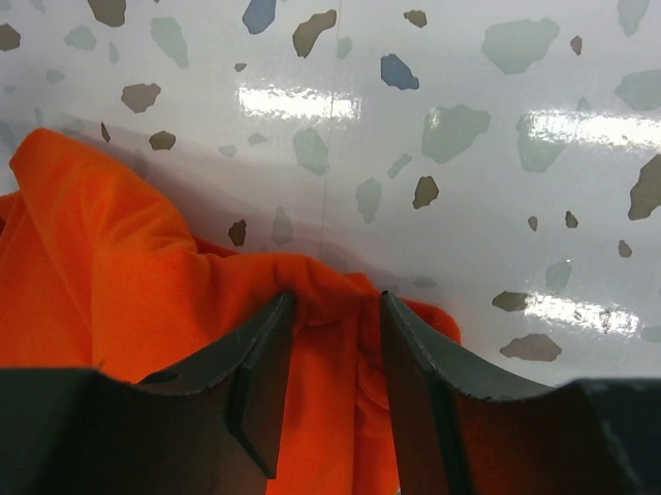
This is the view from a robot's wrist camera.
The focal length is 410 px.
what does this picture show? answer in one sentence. a dark two-fingered gripper is closing on a bright orange cloth that lies on a shiny white surface with a speckled pattern of green, brown and blue patches.
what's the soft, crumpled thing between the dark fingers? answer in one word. cloth
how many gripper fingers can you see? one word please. two
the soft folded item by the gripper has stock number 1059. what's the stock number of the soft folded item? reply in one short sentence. its stock number is 1059.
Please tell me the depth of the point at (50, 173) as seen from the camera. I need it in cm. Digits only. 16
